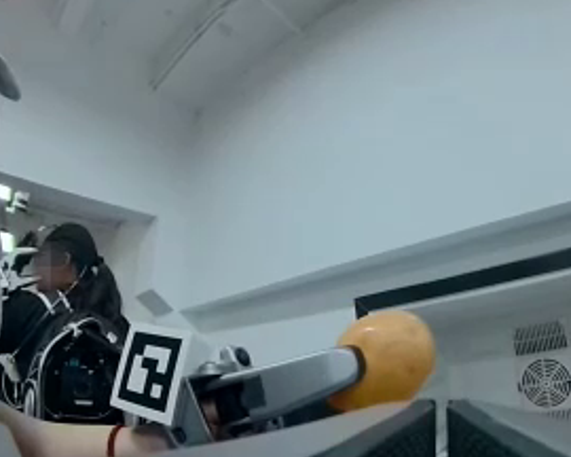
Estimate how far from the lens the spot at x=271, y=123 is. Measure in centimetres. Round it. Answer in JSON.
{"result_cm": 201}
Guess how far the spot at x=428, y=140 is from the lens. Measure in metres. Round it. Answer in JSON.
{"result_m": 1.12}
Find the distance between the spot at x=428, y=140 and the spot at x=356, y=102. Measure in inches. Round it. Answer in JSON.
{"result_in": 19}
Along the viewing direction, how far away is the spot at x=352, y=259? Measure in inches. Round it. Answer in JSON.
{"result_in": 50}
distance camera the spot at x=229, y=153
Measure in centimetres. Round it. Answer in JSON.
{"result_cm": 232}
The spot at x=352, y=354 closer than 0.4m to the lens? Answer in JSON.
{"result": true}
